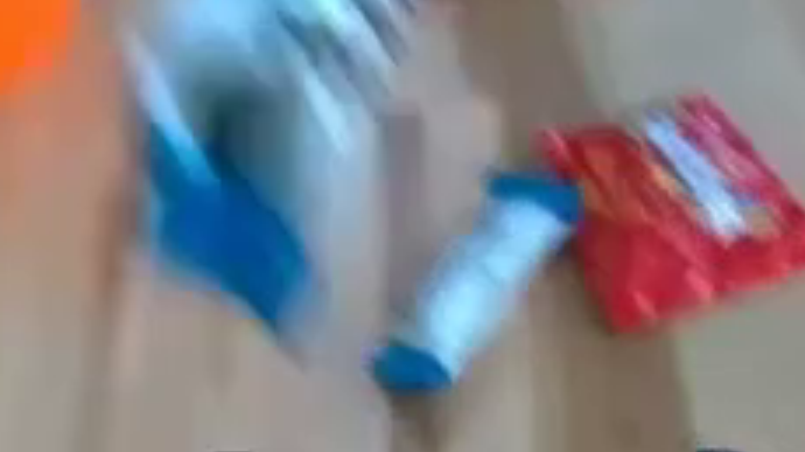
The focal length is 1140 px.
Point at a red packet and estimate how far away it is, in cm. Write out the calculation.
Location: (698, 233)
Endpoints: (576, 236), (771, 171)
Size in pixels = √((771 − 576)² + (236 − 171)²) = 206 px
Real size ≈ 6.8 cm
Distance = focal length × real size ÷ size in pixels = 1140 × 6.8 ÷ 206 = 37.6 cm
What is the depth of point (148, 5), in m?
0.487
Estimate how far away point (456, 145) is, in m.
0.403
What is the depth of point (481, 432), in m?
0.331
